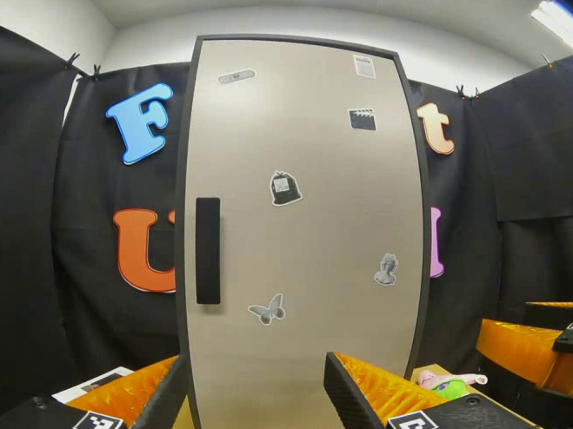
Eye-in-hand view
From where this photo was taken, how far away is the black handle seen at column 208, row 252?
A: 62.3 cm
B: 31.9 cm
Answer: B: 31.9 cm
What distance separates the point at column 475, row 98 from the camera?
A: 89.8 cm
B: 383.5 cm
C: 43.4 cm
D: 185.5 cm
Answer: A: 89.8 cm
In this picture, how far from the camera is the beige cabinet seen at column 310, row 268?
A: 180.2 cm
B: 59.9 cm
C: 34.6 cm
D: 103.9 cm
Answer: C: 34.6 cm
How far into the scene is the point at column 276, row 269, counting from the camera?
A: 17.6 cm
B: 34.0 cm
Answer: B: 34.0 cm
the depth at the point at column 269, row 335?
A: 8.6 cm
B: 16.8 cm
C: 32.7 cm
D: 4.4 cm
Answer: C: 32.7 cm
whats closer to the camera the point at column 388, row 190 or the point at column 246, row 367
A: the point at column 388, row 190
B: the point at column 246, row 367
Answer: B: the point at column 246, row 367
